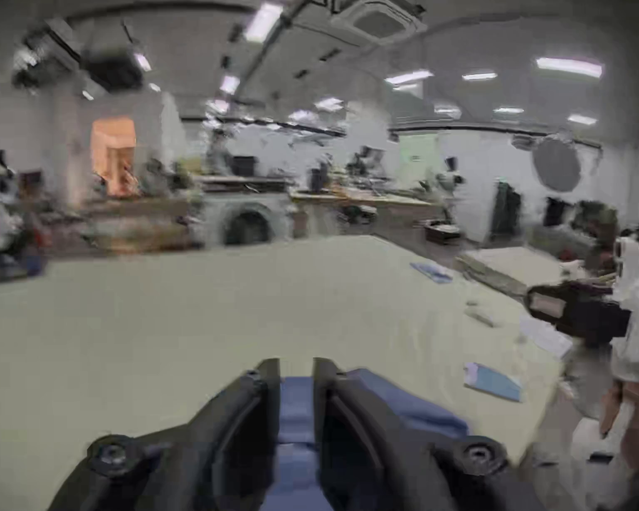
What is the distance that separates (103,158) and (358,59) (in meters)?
7.245

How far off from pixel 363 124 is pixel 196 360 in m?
7.406

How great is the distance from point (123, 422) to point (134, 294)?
439 mm

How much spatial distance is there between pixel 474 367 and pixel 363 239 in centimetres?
98.3

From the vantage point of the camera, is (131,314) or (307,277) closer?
(131,314)

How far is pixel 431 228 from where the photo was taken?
3.859 metres

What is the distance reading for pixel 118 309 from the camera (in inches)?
18.43

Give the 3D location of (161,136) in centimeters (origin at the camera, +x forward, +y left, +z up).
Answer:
(451.7, 383.8, 302.8)

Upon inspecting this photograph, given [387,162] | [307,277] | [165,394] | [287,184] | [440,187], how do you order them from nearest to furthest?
[165,394], [307,277], [287,184], [440,187], [387,162]

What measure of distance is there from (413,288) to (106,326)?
939 mm

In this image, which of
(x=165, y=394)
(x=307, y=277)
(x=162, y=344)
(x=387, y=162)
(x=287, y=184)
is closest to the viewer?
(x=165, y=394)

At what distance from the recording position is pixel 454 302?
2.361ft

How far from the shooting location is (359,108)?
20.389 ft

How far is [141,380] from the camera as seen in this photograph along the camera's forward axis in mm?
307

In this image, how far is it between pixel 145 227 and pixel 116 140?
199.00 inches

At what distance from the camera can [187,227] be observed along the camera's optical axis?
156.6 cm

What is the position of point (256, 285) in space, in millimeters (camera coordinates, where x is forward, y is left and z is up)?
(717, 196, -95)

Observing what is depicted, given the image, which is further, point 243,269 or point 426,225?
point 426,225

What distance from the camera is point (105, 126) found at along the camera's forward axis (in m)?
3.633

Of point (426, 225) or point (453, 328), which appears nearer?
point (453, 328)

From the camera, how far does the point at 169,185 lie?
1418 mm

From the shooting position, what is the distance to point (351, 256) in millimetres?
1061

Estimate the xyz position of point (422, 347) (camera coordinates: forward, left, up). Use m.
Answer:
(0.506, -0.247, -0.216)
